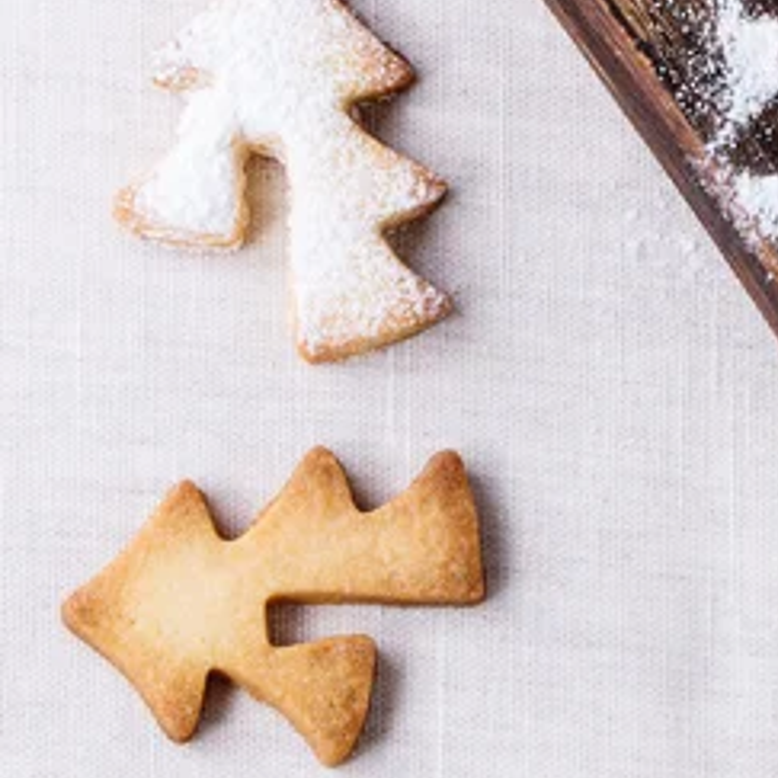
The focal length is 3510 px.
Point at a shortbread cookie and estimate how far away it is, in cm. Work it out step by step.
Pixel: (276, 561)
Opposite edges: (91, 645), (478, 533)
Size in the image = √((478 - 91)² + (645 - 533)²) = 403 px
Real size ≈ 7.5 cm
Depth = focal length × real size / size in the image = 3510 × 7.5 / 403 = 65.3 cm
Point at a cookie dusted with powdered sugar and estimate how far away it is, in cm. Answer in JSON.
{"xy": [321, 148], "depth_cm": 65.4}
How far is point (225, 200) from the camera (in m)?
0.655
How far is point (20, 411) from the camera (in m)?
0.666
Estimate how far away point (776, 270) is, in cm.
63.1
